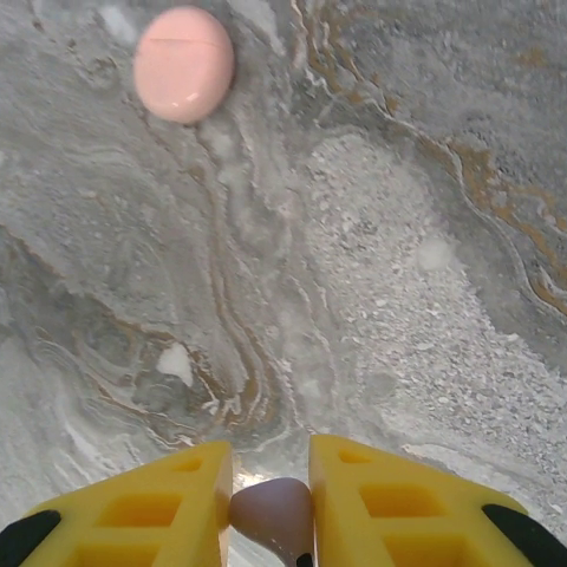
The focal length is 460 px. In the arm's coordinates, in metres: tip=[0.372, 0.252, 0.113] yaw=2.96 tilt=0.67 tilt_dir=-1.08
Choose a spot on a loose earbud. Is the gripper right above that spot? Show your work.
Loose earbud: pixel (274, 514)
Going straight down, the gripper lands at: (378, 388)
Gap right in the image ≈ 0.004 m
Gap up in the image ≈ -0.008 m
Image right, in the arm's axes = (cos(yaw), sin(yaw)) = (cos(2.96), sin(2.96)) = (-0.984, 0.181)
Image up, in the arm's axes = (-sin(yaw), cos(yaw)) = (-0.181, -0.984)
Move = gap right × image right + gap up × image up = 0.004 × (-0.984, 0.181) + (-0.008) × (-0.181, -0.984) = (-0.002, 0.009) m
Target = tip + move = (0.372, 0.252) + (-0.002, 0.009) = (0.370, 0.261) m
Distance to move = √((-0.002)² + 0.009²) = 0.009 m
Lined up (within 0.02 m)? 0.009 < 0.02, so yes
